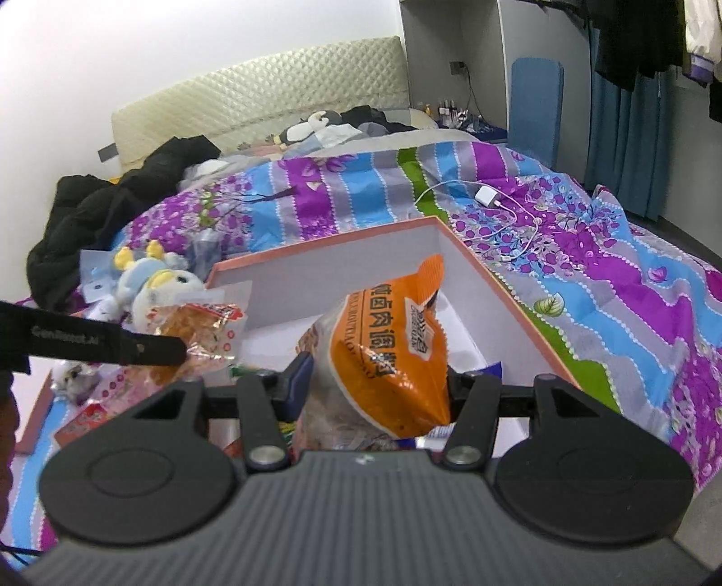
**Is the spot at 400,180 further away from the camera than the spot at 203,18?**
No

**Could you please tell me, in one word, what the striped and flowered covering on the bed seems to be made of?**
Fabric

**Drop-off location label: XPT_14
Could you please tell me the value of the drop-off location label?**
The drop-off location label is XPT_14.

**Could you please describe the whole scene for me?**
The photo shows a bedroom with a large bed covered in a colourful striped and floral spread. An open box sits in front, with an orange package held above it by a dark gripper, and soft toys and another clear package lie to the left. Dark clothing is draped on the bed, and more clothes hang at the upper right.

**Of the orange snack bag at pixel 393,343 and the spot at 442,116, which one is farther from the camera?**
The spot at 442,116

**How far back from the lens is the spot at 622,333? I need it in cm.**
About 33.2 centimetres

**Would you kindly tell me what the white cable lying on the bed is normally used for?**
Charging or powering electronic devices.

